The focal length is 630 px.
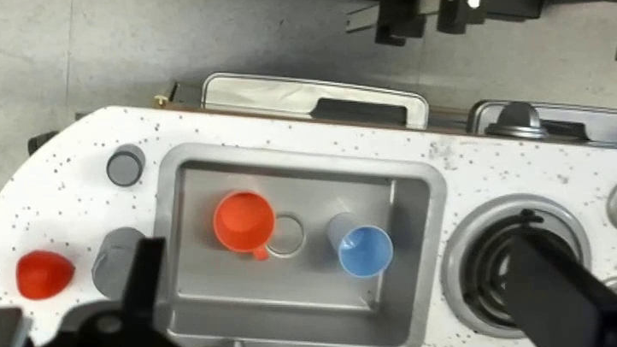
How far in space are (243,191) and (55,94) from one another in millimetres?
608

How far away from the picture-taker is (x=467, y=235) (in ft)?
1.83

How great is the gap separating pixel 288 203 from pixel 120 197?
16.8 centimetres

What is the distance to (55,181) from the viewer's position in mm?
513

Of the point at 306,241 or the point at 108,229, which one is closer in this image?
the point at 108,229

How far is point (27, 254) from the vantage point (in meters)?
0.51

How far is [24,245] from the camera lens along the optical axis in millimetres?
518

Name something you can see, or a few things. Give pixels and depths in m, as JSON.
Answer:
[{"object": "larger grey cylinder", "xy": [112, 265], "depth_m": 0.474}, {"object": "grey rectangular sink basin", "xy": [285, 322], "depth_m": 0.592}, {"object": "orange-red plastic cup", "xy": [243, 220], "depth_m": 0.567}, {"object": "blue plastic cup", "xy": [366, 252], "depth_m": 0.562}]

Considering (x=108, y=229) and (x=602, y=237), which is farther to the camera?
(x=602, y=237)

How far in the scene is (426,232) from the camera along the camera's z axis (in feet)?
1.84

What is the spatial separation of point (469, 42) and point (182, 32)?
48.7cm

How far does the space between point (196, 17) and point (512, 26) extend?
1.762 feet

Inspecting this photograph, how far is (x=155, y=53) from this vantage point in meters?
1.03

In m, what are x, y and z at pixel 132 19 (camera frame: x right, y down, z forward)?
(-0.293, -0.257, 1.020)

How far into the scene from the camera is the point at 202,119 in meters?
0.52

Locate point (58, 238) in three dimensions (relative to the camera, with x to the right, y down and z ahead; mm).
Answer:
(-217, 57, 522)

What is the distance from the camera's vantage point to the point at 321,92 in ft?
2.18

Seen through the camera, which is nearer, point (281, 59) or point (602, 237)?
point (602, 237)
